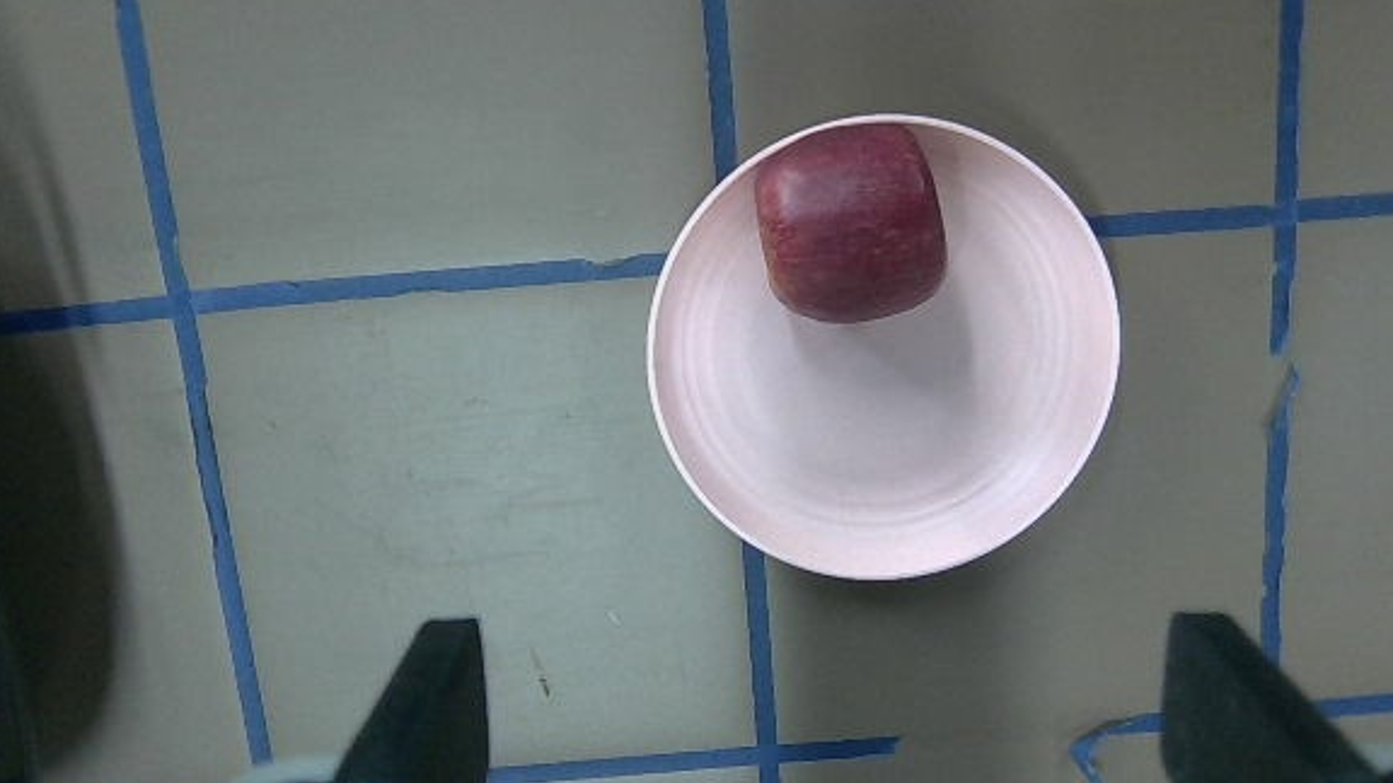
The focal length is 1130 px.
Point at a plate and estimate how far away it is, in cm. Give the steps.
Location: (891, 448)
Edge pixels: (715, 514), (1051, 179)
Apparent size = sqrt((1051 - 715)^2 + (514 - 179)^2) = 474 px
Physical size ≈ 19.5 cm
Distance from the camera = focal length * physical size / apparent size = 1130 * 19.5 / 474 = 46.5 cm
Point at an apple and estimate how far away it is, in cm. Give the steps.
Location: (852, 230)
Edge pixels: (831, 128), (869, 320)
Apparent size = sqrt((869 - 831)^2 + (320 - 128)^2) = 196 px
Physical size ≈ 7.2 cm
Distance from the camera = focal length * physical size / apparent size = 1130 * 7.2 / 196 = 41.5 cm
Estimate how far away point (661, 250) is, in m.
0.48
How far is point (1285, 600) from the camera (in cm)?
52.3
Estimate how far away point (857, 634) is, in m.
0.52
